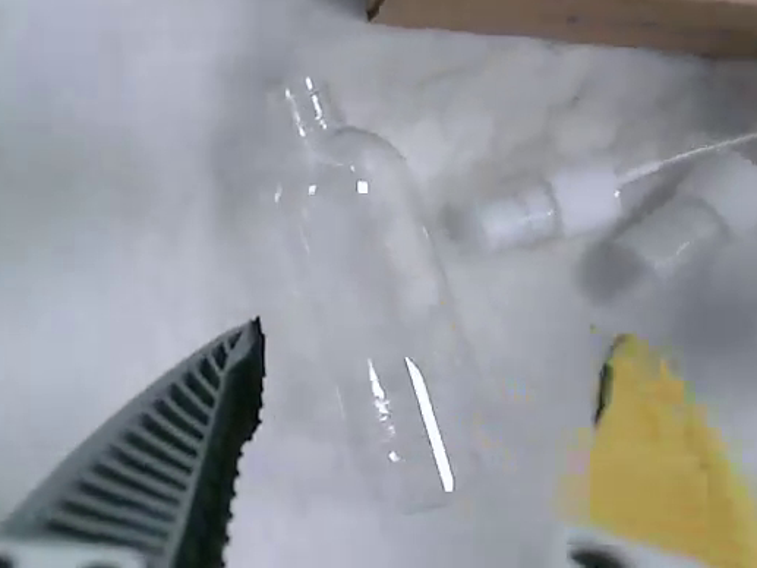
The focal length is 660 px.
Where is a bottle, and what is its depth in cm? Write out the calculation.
Location: (359, 253)
Edge pixels: (301, 78), (441, 503)
Size in the image = √((441 - 301)² + (503 - 78)²) = 447 px
True size ≈ 14.1 cm
Depth = focal length × true size / size in the image = 660 × 14.1 / 447 = 20.8 cm
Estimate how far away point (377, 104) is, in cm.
20.2
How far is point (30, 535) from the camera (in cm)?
7.7
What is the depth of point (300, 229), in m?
0.20
